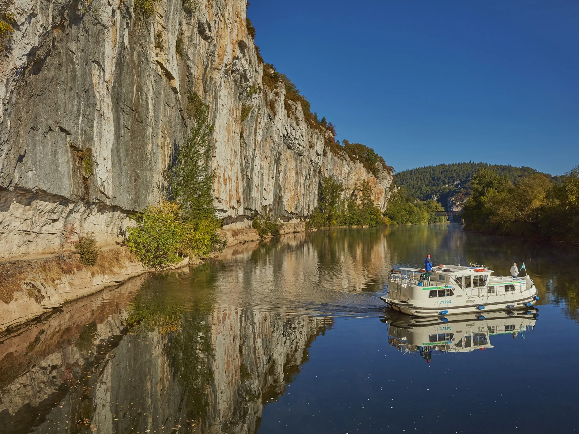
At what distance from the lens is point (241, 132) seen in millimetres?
66352

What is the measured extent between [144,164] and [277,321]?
20.2 meters

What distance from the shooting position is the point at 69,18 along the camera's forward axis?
23875 millimetres

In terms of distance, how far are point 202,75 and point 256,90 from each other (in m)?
20.2

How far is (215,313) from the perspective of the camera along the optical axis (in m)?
23.1

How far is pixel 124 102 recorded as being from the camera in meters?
32.2

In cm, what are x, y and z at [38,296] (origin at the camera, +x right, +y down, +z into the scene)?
(-1189, 376, 2098)

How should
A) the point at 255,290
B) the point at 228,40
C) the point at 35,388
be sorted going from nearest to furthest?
the point at 35,388 < the point at 255,290 < the point at 228,40

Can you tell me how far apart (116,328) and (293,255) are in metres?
32.8

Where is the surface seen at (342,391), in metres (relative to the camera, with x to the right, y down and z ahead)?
(1.65, 5.46, 13.81)

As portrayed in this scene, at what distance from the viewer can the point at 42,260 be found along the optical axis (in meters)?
22.3

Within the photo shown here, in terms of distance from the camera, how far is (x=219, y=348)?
1770cm

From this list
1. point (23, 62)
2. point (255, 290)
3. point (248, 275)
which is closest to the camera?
point (23, 62)

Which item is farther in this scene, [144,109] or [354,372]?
[144,109]

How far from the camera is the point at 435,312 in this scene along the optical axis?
22.6m

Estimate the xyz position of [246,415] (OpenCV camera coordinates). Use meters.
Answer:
(-1.21, 5.54, 12.35)

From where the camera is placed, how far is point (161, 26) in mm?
37558

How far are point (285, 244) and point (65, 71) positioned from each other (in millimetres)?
48468

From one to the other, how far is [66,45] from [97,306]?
46.9 feet

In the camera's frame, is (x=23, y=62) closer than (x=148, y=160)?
Yes

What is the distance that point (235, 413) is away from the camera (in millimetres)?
12383

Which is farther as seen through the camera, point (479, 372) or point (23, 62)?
point (23, 62)

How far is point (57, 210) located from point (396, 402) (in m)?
21.1
